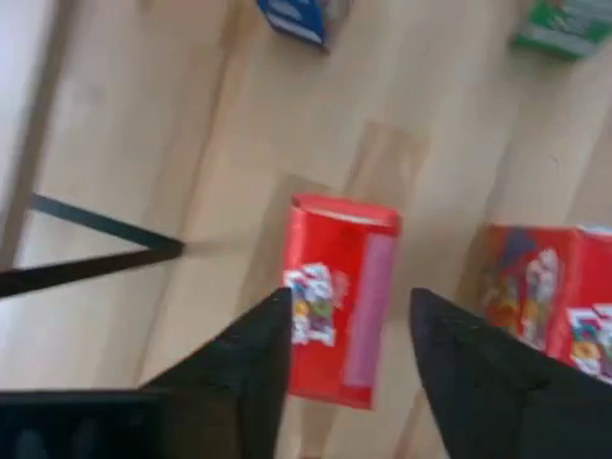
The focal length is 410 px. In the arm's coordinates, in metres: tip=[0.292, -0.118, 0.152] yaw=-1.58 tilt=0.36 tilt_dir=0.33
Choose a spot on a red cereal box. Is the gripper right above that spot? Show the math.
Red cereal box: at (343, 231)
Going straight down, the gripper lands at: (356, 287)
Offset right in the picture ≈ -0.004 m
Offset up in the picture ≈ 0.019 m
Picture right, in the arm's axes = (cos(yaw), sin(yaw)) = (cos(-1.58), sin(-1.58)) = (-0.009, -1.000)
Picture up, in the arm's axes = (-sin(yaw), cos(yaw)) = (1.000, -0.009)
Move = offset right * picture right + offset up * picture up = -0.004 * (-0.009, -1.000) + 0.019 * (1.000, -0.009) = (0.019, 0.004) m
New position = tip + move = (0.292, -0.118) + (0.019, 0.004) = (0.311, -0.114) m
Length of the move = sqrt(0.019^2 + 0.004^2) = 0.019 m
Lined up (within 0.02 m)? 0.019 < 0.02, so yes
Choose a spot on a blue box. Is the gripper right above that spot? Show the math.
Blue box: at (309, 19)
Going straight down, the gripper lands at: (356, 287)
Offset right in the picture ≈ -0.026 m
Offset up in the picture ≈ 0.132 m
Picture right, in the arm's axes = (cos(yaw), sin(yaw)) = (cos(-1.58), sin(-1.58)) = (-0.009, -1.000)
Picture up, in the arm's axes = (-sin(yaw), cos(yaw)) = (1.000, -0.009)
Move = offset right * picture right + offset up * picture up = -0.026 * (-0.009, -1.000) + 0.132 * (1.000, -0.009) = (0.132, 0.025) m
New position = tip + move = (0.292, -0.118) + (0.132, 0.025) = (0.424, -0.093) m
Length of the move = sqrt(0.132^2 + 0.025^2) = 0.134 m
Lined up (within 0.02 m)? 0.134 >= 0.02, so no
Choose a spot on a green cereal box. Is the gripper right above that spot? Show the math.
Green cereal box: at (568, 27)
Going straight down, the gripper lands at: (356, 287)
Offset right in the picture ≈ 0.105 m
Offset up in the picture ≈ 0.121 m
Picture right, in the arm's axes = (cos(yaw), sin(yaw)) = (cos(-1.58), sin(-1.58)) = (-0.009, -1.000)
Picture up, in the arm's axes = (-sin(yaw), cos(yaw)) = (1.000, -0.009)
Move = offset right * picture right + offset up * picture up = 0.105 * (-0.009, -1.000) + 0.121 * (1.000, -0.009) = (0.120, -0.106) m
New position = tip + move = (0.292, -0.118) + (0.120, -0.106) = (0.412, -0.224) m
Length of the move = sqrt(0.120^2 + (-0.106)^2) = 0.160 m
Lined up (within 0.02 m)? 0.160 >= 0.02, so no
